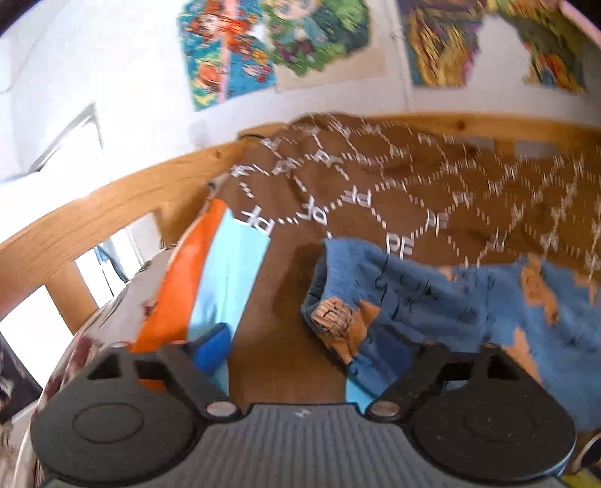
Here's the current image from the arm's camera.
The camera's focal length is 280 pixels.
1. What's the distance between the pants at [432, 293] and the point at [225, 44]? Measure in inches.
30.0 inches
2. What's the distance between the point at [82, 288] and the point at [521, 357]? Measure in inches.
19.0 inches
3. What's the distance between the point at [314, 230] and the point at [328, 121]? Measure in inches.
9.6 inches
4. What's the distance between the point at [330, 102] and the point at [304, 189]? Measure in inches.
16.3 inches
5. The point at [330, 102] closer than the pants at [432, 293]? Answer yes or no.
no
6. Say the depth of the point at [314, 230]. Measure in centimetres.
27.6 centimetres
